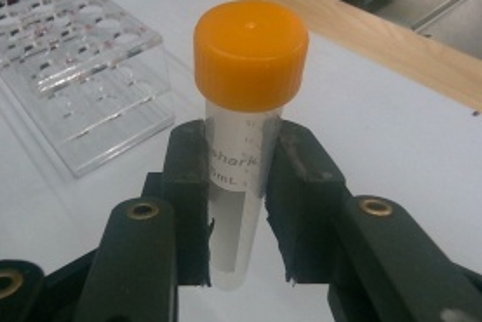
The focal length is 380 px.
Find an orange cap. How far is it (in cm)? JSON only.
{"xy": [249, 32], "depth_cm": 6.1}
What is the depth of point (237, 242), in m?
0.110
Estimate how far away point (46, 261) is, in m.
0.209
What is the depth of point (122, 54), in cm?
21.4
